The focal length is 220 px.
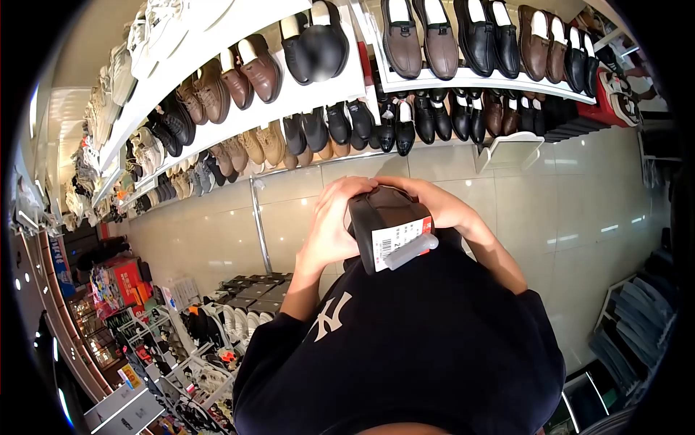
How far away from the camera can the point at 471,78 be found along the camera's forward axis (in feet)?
1.57

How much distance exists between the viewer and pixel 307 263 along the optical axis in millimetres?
337

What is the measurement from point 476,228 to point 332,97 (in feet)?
2.83

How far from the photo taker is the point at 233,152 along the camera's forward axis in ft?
3.46

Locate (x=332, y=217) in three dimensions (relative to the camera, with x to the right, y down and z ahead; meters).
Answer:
(-0.023, -0.010, 0.291)

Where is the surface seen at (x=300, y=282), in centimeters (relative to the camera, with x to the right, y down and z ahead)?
(-8.0, 9.3, 34.7)

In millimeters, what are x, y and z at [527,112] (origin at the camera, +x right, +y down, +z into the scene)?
(972, -616, 800)

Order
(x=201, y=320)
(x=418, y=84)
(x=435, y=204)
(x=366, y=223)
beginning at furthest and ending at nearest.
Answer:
(x=201, y=320)
(x=418, y=84)
(x=435, y=204)
(x=366, y=223)

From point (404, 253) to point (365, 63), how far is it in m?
0.93

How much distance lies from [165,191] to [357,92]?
81.48 inches

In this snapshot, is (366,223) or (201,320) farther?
(201,320)

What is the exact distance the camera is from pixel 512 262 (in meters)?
0.31

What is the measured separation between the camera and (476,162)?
1264 millimetres

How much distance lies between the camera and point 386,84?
53.6 centimetres

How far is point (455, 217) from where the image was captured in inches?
11.57

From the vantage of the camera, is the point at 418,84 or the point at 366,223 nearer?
the point at 366,223

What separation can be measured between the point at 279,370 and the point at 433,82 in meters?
0.75

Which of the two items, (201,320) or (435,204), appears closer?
(435,204)

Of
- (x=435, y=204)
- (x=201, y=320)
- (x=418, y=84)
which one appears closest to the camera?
(x=435, y=204)

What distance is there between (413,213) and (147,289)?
508.5cm

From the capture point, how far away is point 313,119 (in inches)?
35.85

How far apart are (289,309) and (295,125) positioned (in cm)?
85.3

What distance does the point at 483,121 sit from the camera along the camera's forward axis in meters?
0.91
